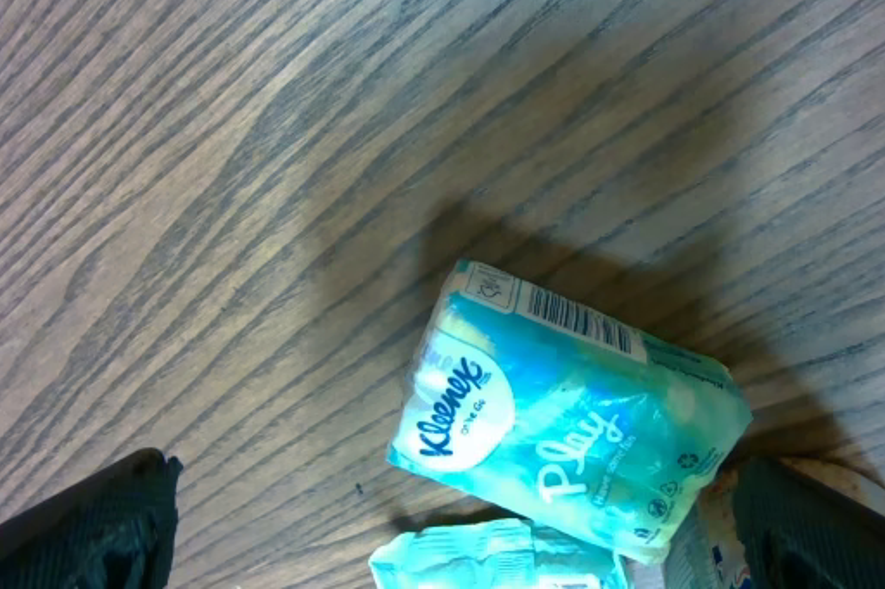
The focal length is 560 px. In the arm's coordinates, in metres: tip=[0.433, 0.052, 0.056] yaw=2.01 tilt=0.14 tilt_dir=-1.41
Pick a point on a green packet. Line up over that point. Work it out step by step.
Green packet: at (502, 553)
Going straight down, the gripper lands at: (485, 389)
Offset right in the picture ≈ 0.003 m
Offset up in the picture ≈ -0.084 m
Picture right, in the arm's axes = (cos(yaw), sin(yaw)) = (cos(2.01), sin(2.01)) = (-0.425, 0.905)
Picture up, in the arm's axes = (-sin(yaw), cos(yaw)) = (-0.905, -0.425)
Move = offset right × picture right + offset up × picture up = 0.003 × (-0.425, 0.905) + (-0.084) × (-0.905, -0.425) = (0.075, 0.038) m
Goal = tip + move = (0.433, 0.052) + (0.075, 0.038) = (0.508, 0.090) m
Length of the move = √(0.075² + 0.038²) = 0.084 m
Lined up to begin with (within 0.02 m)? 0.084 ≥ 0.02, so no
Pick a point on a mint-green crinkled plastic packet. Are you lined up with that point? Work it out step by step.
Mint-green crinkled plastic packet: at (571, 418)
Going straight down, the gripper lands at: (485, 389)
Offset right in the picture ≈ 0.018 m
Offset up in the picture ≈ -0.005 m
Picture right, in the arm's axes = (cos(yaw), sin(yaw)) = (cos(2.01), sin(2.01)) = (-0.425, 0.905)
Picture up, in the arm's axes = (-sin(yaw), cos(yaw)) = (-0.905, -0.425)
Move = offset right × picture right + offset up × picture up = 0.018 × (-0.425, 0.905) + (-0.005) × (-0.905, -0.425) = (-0.003, 0.018) m
Goal = tip + move = (0.433, 0.052) + (-0.003, 0.018) = (0.430, 0.070) m
Length of the move = √((-0.003)² + 0.018²) = 0.018 m
Lined up (within 0.02 m)? 0.018 < 0.02, so yes
